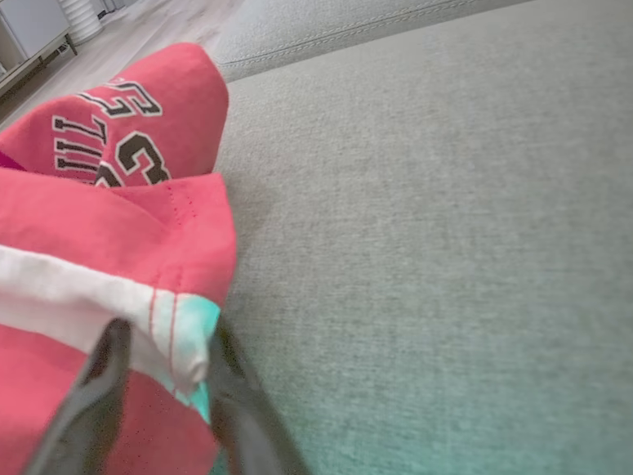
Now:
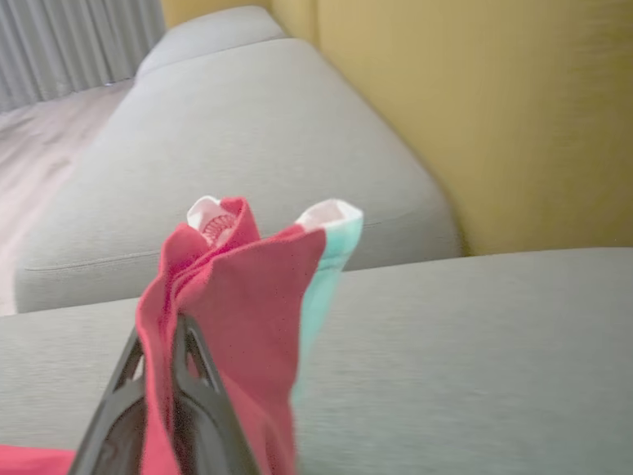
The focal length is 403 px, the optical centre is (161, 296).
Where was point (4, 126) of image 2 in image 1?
[142, 12]
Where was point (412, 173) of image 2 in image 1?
out of view
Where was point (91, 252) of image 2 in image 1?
[312, 26]
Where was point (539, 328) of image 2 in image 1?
out of view
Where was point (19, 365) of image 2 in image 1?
[283, 77]
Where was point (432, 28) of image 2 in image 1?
out of view
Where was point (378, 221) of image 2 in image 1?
out of view
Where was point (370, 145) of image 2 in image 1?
out of view
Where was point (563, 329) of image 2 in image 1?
out of view
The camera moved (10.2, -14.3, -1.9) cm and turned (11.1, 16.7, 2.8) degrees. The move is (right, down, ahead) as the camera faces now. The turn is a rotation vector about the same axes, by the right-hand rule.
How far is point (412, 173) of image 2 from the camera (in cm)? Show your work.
Same point in image 1: out of view, so can't triangulate
Depth by eye ≈ 46.2 cm
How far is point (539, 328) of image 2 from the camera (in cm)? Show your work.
Same point in image 1: out of view, so can't triangulate
Depth by eye ≈ 23.2 cm
